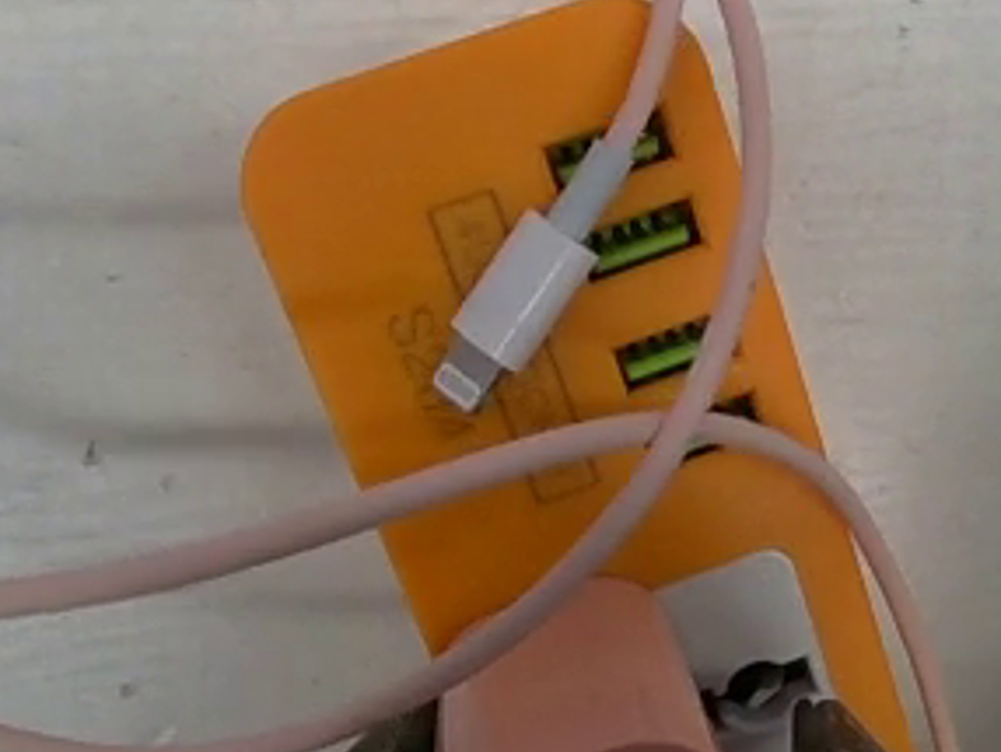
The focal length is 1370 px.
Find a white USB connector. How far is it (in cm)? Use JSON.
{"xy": [540, 264], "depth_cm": 13.8}
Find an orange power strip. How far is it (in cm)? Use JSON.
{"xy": [386, 183], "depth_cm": 14.0}
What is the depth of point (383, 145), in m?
0.139
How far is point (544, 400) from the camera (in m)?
0.145
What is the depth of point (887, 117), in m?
0.173
